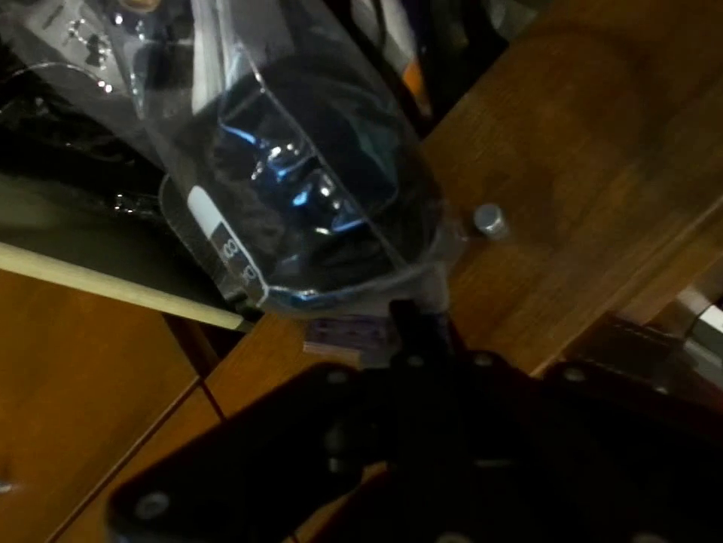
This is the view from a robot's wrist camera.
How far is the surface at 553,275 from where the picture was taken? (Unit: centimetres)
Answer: 24.7 cm
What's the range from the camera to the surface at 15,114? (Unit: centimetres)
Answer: 22.8 cm
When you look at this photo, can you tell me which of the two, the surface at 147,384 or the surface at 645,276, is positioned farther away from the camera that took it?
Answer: the surface at 147,384
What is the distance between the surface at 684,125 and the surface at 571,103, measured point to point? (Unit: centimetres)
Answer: 4.6 cm
